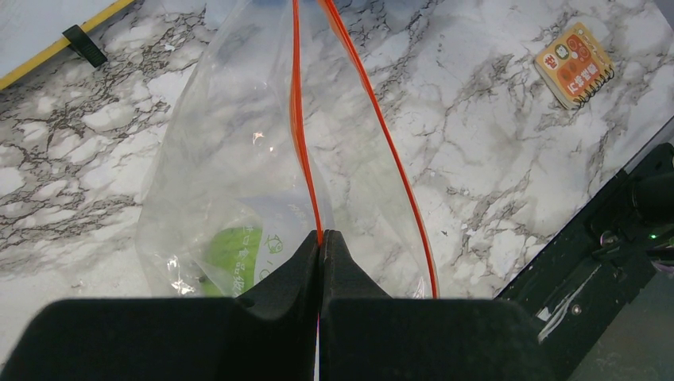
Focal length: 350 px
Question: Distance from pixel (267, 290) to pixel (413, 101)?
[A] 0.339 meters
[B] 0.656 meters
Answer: A

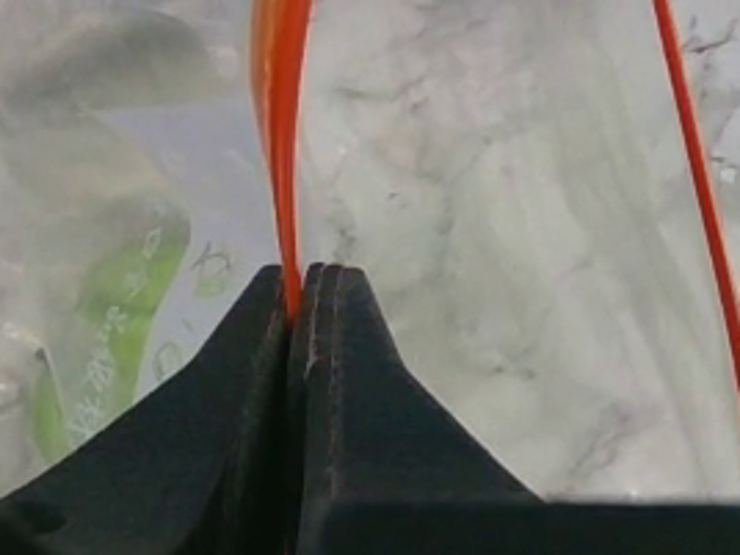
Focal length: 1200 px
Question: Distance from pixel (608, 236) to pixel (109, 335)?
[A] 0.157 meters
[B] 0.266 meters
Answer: A

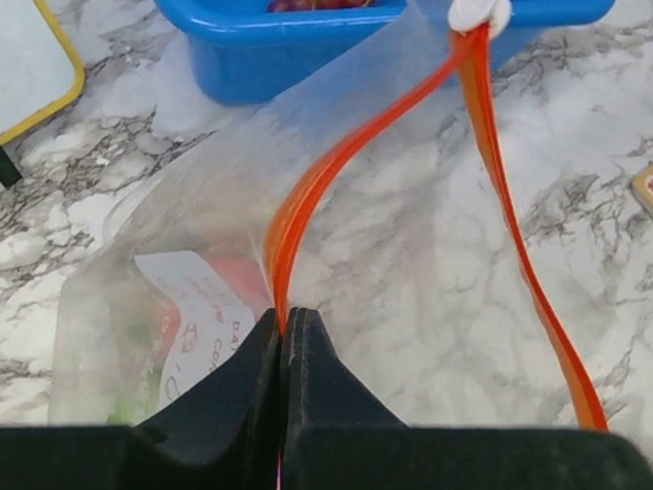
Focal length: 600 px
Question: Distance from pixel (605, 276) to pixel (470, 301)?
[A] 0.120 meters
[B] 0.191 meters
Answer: A

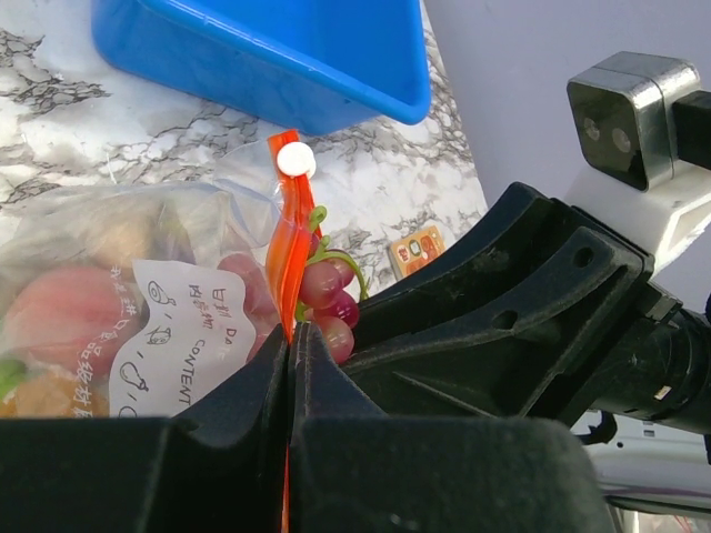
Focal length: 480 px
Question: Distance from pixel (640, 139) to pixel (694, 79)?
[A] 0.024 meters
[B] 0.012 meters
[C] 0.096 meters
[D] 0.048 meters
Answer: A

